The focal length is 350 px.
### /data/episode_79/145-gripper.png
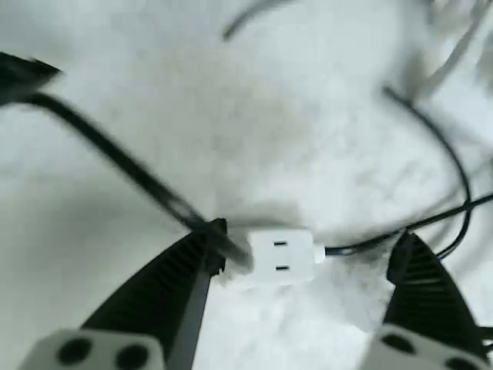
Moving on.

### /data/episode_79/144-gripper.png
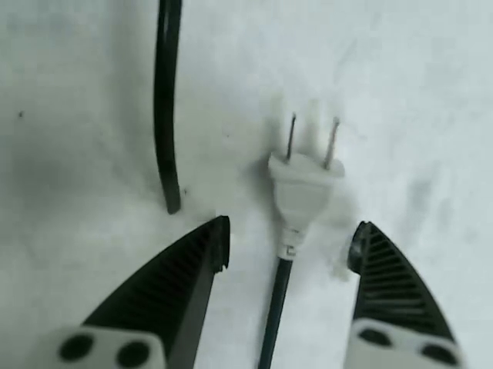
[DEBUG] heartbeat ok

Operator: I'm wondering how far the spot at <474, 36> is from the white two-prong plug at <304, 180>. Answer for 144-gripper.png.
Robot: 68 millimetres
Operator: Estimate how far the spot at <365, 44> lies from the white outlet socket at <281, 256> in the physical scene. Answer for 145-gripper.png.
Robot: 133 millimetres
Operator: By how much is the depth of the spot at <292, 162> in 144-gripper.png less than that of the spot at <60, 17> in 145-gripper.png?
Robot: 62 millimetres
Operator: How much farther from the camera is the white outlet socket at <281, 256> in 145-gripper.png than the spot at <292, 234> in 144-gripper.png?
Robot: 46 millimetres
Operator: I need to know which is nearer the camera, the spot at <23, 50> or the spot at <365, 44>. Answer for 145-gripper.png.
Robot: the spot at <23, 50>
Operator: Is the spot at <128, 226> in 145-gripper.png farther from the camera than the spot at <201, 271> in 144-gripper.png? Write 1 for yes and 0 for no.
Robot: 1
